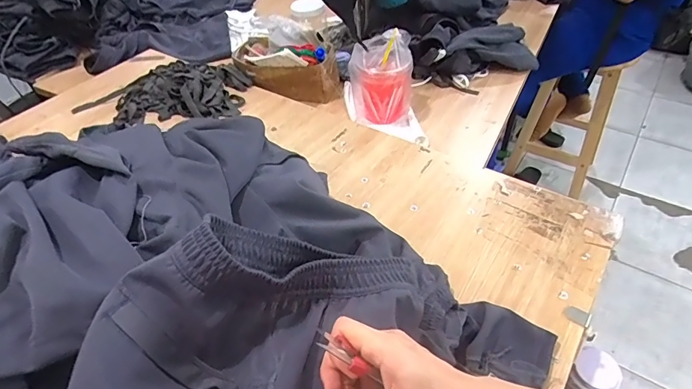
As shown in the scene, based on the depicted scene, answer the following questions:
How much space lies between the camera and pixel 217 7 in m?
1.311

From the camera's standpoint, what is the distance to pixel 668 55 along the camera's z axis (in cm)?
203.9

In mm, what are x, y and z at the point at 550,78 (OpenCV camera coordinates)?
(662, -374, 1357)

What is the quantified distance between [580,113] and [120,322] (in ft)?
5.686

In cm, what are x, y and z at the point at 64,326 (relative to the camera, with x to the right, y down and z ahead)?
(-20.9, 9.8, 31.2)

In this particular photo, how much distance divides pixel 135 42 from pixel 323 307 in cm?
108.9

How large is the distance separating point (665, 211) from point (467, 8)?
1.098 m

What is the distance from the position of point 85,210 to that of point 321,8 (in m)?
0.842

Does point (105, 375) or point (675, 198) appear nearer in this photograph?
point (105, 375)

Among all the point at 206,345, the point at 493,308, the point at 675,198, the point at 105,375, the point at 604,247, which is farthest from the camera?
the point at 675,198

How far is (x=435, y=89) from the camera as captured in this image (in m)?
1.004

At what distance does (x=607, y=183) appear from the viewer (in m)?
1.694

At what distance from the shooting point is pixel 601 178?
1705 mm

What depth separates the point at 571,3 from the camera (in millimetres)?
1166

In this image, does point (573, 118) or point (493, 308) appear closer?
point (493, 308)

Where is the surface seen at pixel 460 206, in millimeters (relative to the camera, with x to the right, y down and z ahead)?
(184, 19, 678)

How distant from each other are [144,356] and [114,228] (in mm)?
128

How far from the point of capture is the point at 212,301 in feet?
1.060

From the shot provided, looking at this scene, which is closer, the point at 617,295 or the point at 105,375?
the point at 105,375

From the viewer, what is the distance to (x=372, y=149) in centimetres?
79.3

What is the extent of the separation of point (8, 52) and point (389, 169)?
106.2 centimetres

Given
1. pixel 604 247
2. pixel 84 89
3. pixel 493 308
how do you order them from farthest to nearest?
pixel 84 89 > pixel 604 247 > pixel 493 308

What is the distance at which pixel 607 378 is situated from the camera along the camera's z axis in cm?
55.8
